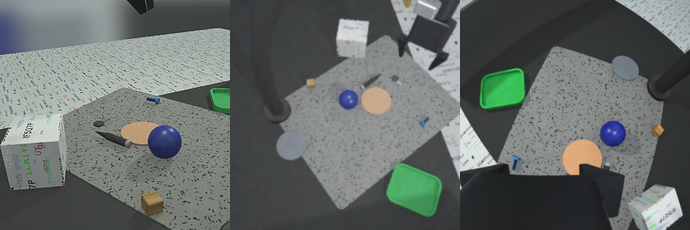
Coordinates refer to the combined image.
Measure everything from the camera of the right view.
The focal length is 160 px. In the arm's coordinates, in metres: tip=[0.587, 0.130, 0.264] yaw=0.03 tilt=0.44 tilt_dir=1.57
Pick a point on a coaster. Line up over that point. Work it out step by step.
Coaster: at (581, 156)
Spot straight below the gripper: (556, 163)
Gap right in the picture ~ 0.066 m
Gap up in the picture ~ 0.017 m
Picture right, in the arm's axes = (cos(yaw), sin(yaw)) = (cos(0.03), sin(0.03)) = (1.000, 0.030)
Picture up, in the arm's axes = (-sin(yaw), cos(yaw)) = (-0.030, 1.000)
Move = gap right * picture right + gap up * picture up = 0.066 * (1.000, 0.030) + 0.017 * (-0.030, 1.000) = (0.065, 0.019) m
New position = tip + move = (0.587, 0.130) + (0.065, 0.019) = (0.652, 0.149) m
Distance to move = sqrt(0.065**2 + 0.019**2) = 0.068 m
Lined up already (within 0.02 m)? 0.068 >= 0.02, so no
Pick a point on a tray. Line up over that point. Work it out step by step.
Tray: at (503, 89)
Spot straight below the gripper: (556, 163)
Gap right in the picture ~ -0.163 m
Gap up in the picture ~ 0.217 m
Picture right, in the arm's axes = (cos(yaw), sin(yaw)) = (cos(0.03), sin(0.03)) = (1.000, 0.030)
Picture up, in the arm's axes = (-sin(yaw), cos(yaw)) = (-0.030, 1.000)
Move = gap right * picture right + gap up * picture up = -0.163 * (1.000, 0.030) + 0.217 * (-0.030, 1.000) = (-0.170, 0.212) m
New position = tip + move = (0.587, 0.130) + (-0.170, 0.212) = (0.417, 0.342) m
Distance to move = sqrt((-0.170)**2 + 0.212**2) = 0.272 m
Lined up already (within 0.02 m)? 0.272 >= 0.02, so no
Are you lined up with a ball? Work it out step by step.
Ball: at (613, 134)
Spot straight below the gripper: (556, 163)
Gap right in the picture ~ 0.136 m
Gap up in the picture ~ 0.063 m
Picture right, in the arm's axes = (cos(yaw), sin(yaw)) = (cos(0.03), sin(0.03)) = (1.000, 0.030)
Picture up, in the arm's axes = (-sin(yaw), cos(yaw)) = (-0.030, 1.000)
Move = gap right * picture right + gap up * picture up = 0.136 * (1.000, 0.030) + 0.063 * (-0.030, 1.000) = (0.134, 0.067) m
New position = tip + move = (0.587, 0.130) + (0.134, 0.067) = (0.721, 0.197) m
Distance to move = sqrt(0.134**2 + 0.067**2) = 0.150 m
Lined up (within 0.02 m)? 0.150 >= 0.02, so no
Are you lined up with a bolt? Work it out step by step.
Bolt: at (515, 162)
Spot straight below the gripper: (556, 163)
Gap right in the picture ~ -0.108 m
Gap up in the picture ~ 0.001 m
Picture right, in the arm's axes = (cos(yaw), sin(yaw)) = (cos(0.03), sin(0.03)) = (1.000, 0.030)
Picture up, in the arm's axes = (-sin(yaw), cos(yaw)) = (-0.030, 1.000)
Move = gap right * picture right + gap up * picture up = -0.108 * (1.000, 0.030) + 0.001 * (-0.030, 1.000) = (-0.108, -0.002) m
New position = tip + move = (0.587, 0.130) + (-0.108, -0.002) = (0.479, 0.128) m
Distance to move = sqrt((-0.108)**2 + (-0.002)**2) = 0.108 m
Lined up (within 0.02 m)? 0.108 >= 0.02, so no
